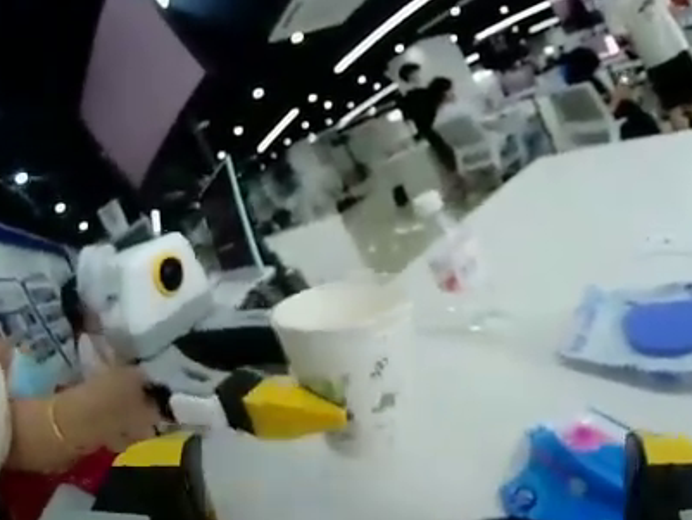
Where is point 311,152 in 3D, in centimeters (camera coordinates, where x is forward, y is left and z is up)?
(524.4, 54.0, 157.1)

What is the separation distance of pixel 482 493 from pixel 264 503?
0.785ft

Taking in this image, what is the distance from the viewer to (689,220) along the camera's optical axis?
32.8 centimetres

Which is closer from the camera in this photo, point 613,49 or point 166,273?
point 166,273

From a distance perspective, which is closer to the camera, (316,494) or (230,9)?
(316,494)

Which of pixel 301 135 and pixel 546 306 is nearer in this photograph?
pixel 546 306

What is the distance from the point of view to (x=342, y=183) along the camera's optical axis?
5.355 m

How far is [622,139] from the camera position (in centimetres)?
172.4

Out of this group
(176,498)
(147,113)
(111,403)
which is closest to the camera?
(176,498)

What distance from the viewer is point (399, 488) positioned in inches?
10.57

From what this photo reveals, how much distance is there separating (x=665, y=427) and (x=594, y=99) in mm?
2236

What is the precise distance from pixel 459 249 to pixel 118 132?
89.8 cm

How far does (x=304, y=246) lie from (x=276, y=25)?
2149mm

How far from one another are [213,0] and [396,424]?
313.7 centimetres

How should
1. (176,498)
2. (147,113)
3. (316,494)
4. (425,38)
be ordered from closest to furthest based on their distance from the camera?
1. (176,498)
2. (316,494)
3. (147,113)
4. (425,38)

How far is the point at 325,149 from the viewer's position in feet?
17.143

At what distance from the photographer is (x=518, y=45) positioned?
2673 mm

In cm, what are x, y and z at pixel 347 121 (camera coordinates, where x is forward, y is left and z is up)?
(508.4, 2.5, 200.7)

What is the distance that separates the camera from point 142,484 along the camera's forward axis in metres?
0.072

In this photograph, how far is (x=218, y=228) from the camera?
82.8 centimetres

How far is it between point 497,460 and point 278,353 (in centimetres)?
18.8

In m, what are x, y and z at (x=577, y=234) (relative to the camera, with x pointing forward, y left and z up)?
(0.478, -0.349, 0.044)

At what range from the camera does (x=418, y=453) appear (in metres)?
0.295
